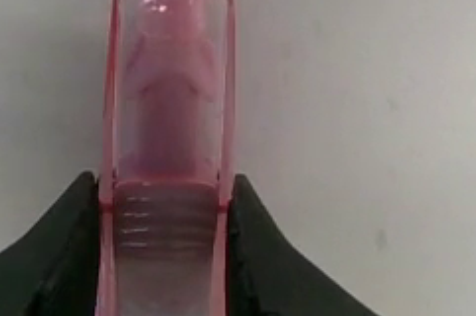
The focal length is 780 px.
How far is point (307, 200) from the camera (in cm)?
17.2
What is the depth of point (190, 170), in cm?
13.8
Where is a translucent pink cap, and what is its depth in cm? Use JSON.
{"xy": [168, 74], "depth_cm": 13.2}
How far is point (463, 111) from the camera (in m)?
0.167
